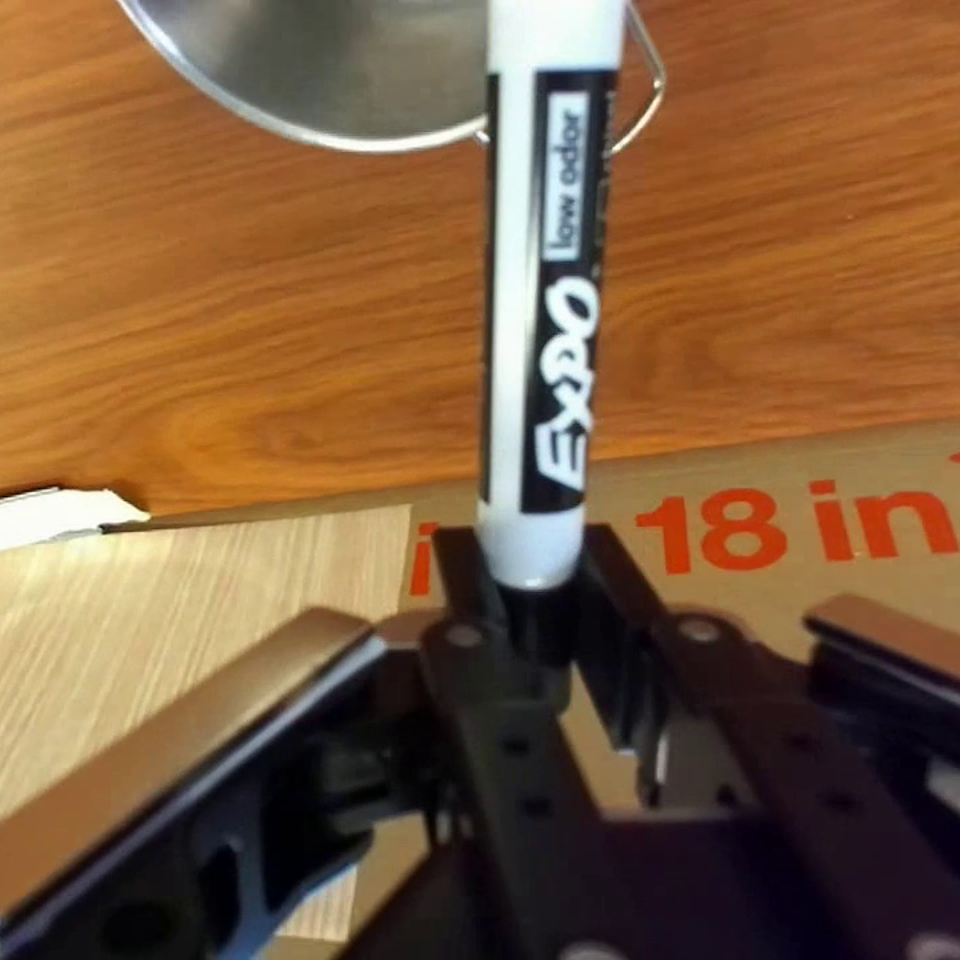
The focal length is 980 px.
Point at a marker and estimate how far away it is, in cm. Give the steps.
Position in the image: (554, 44)
Edges: (487, 293), (599, 295)
Apparent span = √((599 - 487)² + (295 - 293)²) = 112 px
Real span ≈ 1.5 cm
Depth = focal length × real span / apparent span = 980 × 1.5 / 112 = 13.1 cm
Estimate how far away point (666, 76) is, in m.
0.232
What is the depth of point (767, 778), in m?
0.092
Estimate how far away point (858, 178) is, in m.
0.243
